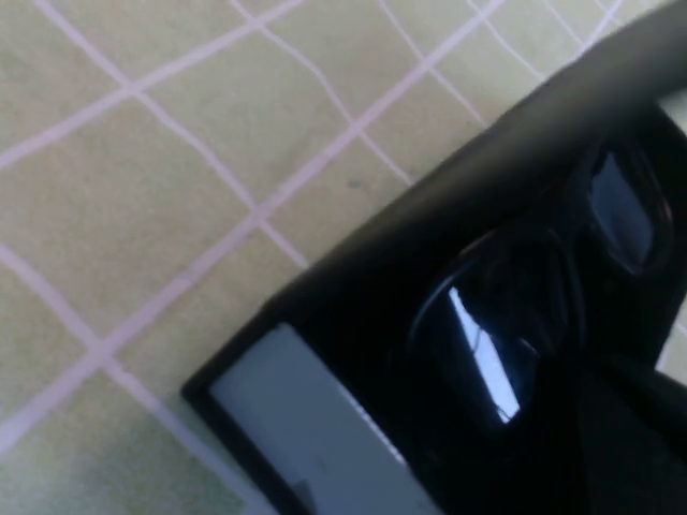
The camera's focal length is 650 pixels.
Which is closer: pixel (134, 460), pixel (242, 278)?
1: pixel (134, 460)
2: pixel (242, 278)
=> 1
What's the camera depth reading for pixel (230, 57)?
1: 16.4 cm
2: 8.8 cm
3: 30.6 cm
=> 1
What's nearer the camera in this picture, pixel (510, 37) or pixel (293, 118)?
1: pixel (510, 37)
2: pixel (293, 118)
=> 2
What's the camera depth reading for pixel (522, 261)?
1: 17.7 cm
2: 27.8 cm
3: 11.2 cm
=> 3
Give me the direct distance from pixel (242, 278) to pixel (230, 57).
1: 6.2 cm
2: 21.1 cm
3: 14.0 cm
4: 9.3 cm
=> 1
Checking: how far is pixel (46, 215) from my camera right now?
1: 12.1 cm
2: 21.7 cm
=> 1
